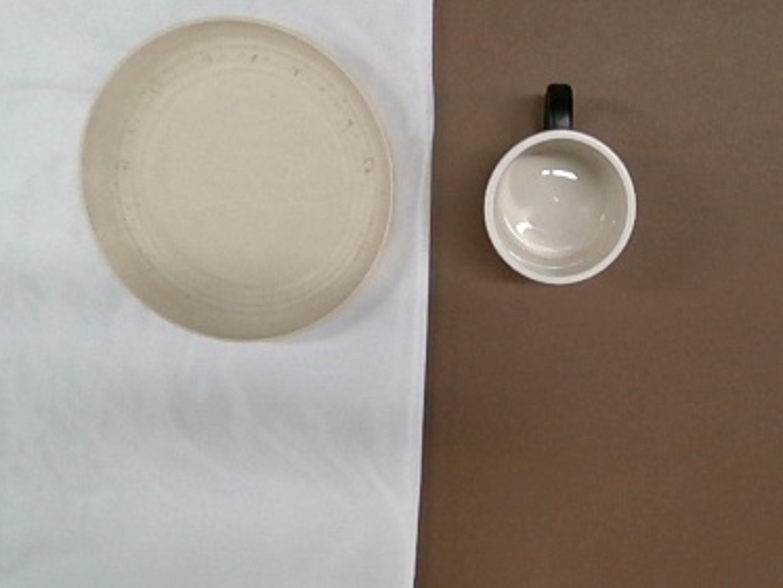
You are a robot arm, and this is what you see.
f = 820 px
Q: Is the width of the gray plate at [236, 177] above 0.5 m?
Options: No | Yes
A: No
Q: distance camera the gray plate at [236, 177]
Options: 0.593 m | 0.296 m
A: 0.593 m
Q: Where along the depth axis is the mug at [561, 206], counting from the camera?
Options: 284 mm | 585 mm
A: 585 mm
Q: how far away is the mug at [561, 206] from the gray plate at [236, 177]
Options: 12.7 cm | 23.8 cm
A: 23.8 cm
